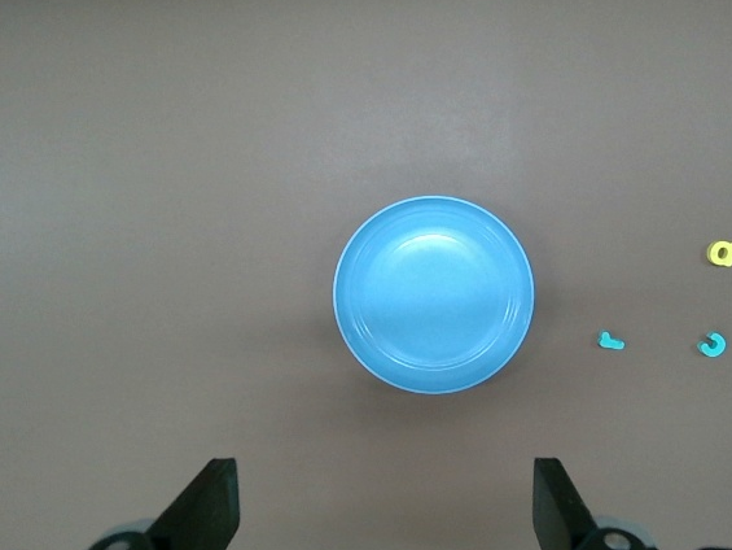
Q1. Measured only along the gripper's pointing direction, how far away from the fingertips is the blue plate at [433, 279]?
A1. Around 35.2 centimetres to go.

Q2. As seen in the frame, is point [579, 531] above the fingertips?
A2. No.

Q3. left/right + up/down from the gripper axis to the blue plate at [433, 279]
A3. The gripper should go 2.5 centimetres right and 3.1 centimetres up.

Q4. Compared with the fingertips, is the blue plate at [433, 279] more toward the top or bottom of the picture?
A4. The blue plate at [433, 279] is nearer the top of the picture than the fingertips.

